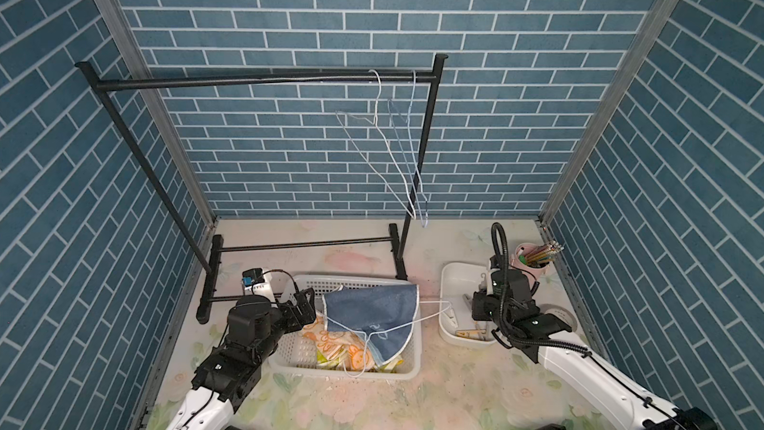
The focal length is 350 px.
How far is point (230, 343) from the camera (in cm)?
57.8
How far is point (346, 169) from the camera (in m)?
1.12
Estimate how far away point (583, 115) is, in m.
0.99
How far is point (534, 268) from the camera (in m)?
0.97
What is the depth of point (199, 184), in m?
1.15
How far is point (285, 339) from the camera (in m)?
0.88
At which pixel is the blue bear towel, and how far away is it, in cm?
(386, 316), 89.4 cm
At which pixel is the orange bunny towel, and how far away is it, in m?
(353, 350), 0.825 m
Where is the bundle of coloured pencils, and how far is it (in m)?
(546, 253), 0.933 m
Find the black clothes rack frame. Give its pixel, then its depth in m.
(212, 253), 1.117 m
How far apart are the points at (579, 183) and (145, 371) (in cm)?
135.3
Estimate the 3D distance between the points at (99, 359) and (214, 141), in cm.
63.2
